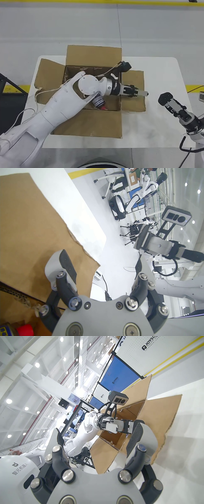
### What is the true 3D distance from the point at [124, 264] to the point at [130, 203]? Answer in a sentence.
Between the point at [124, 264] and the point at [130, 203], the distance is 1.94 m.

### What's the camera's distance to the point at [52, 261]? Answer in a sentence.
Along the camera's viewing axis, the point at [52, 261] is 0.09 m out.

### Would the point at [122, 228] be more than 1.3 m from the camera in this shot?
Yes.

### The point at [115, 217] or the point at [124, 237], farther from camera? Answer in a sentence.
Of the point at [115, 217] and the point at [124, 237], the more remote from the camera is the point at [124, 237].

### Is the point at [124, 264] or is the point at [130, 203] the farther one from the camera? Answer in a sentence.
When the point at [124, 264] and the point at [130, 203] are compared by camera distance, the farther is the point at [124, 264].

